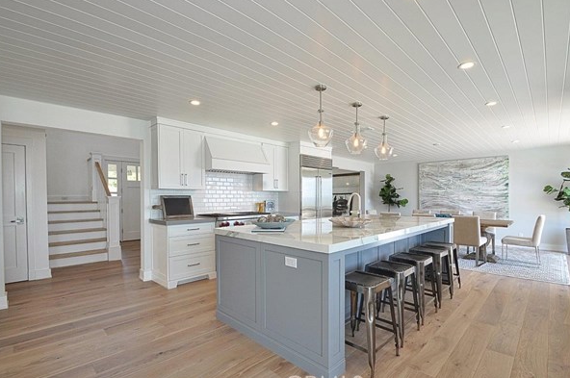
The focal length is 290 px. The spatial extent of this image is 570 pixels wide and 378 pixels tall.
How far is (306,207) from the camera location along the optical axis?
228 inches

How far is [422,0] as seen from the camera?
5.33 ft

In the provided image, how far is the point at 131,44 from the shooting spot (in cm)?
211

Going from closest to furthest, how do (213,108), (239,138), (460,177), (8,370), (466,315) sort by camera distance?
(8,370)
(466,315)
(213,108)
(239,138)
(460,177)

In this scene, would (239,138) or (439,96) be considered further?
(239,138)

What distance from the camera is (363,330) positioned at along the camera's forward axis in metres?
2.63

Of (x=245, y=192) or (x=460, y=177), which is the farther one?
(x=460, y=177)

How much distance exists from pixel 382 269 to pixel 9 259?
4980mm

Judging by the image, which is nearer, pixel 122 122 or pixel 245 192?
pixel 122 122

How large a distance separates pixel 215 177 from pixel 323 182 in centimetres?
242

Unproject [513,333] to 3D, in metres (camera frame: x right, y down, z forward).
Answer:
(2.05, 1.30, 2.53)

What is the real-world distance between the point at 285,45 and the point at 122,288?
3672 mm

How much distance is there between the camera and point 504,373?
1953 millimetres

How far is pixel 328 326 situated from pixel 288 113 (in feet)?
9.09

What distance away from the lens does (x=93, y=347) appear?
2.33 meters

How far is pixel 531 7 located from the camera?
166 cm

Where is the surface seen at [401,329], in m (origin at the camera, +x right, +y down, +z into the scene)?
(0.93, 1.13, 2.27)

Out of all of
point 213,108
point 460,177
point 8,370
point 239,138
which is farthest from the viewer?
point 460,177

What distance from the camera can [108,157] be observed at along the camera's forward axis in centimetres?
769

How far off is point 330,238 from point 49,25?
236 cm

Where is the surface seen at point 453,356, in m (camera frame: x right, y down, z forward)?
(1.30, 1.29, 2.16)

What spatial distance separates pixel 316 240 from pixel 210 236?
2.70 m

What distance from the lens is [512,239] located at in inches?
205
